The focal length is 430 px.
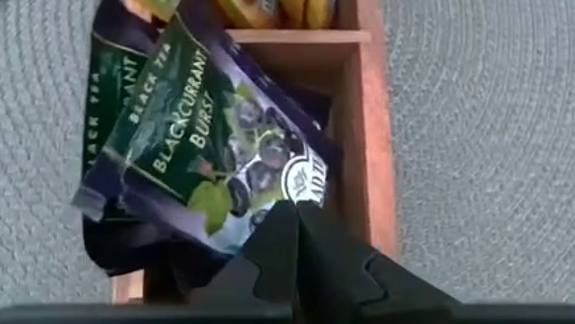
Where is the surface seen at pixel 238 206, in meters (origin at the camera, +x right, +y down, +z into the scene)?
(-0.012, 0.011, 0.107)

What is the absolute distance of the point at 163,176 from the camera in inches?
3.68

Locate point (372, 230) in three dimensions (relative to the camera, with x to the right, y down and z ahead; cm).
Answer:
(2.4, 1.9, 12.4)

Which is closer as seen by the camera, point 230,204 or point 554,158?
point 230,204

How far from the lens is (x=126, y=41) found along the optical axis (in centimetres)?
9.9

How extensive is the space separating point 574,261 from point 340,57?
13.1 cm

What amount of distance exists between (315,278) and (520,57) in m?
0.160

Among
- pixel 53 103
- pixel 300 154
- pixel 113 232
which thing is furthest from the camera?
pixel 53 103

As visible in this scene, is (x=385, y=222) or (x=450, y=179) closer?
(x=385, y=222)

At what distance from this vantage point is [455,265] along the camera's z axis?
17.5 centimetres

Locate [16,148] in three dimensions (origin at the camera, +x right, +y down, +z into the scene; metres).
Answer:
(-0.107, -0.005, 0.160)

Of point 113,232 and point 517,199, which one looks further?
point 517,199

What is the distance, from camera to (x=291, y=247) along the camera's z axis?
0.079 m

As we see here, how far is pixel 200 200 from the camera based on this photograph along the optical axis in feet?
0.326

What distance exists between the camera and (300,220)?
9.3 cm

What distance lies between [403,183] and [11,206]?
15.5cm

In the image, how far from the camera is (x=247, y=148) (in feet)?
0.371

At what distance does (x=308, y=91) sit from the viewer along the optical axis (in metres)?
0.150

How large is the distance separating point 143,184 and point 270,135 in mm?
41

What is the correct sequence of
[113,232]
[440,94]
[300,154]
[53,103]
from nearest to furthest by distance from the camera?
1. [113,232]
2. [300,154]
3. [53,103]
4. [440,94]

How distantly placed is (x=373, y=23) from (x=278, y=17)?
1.25 inches

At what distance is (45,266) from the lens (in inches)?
6.15

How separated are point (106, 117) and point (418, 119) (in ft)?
0.430
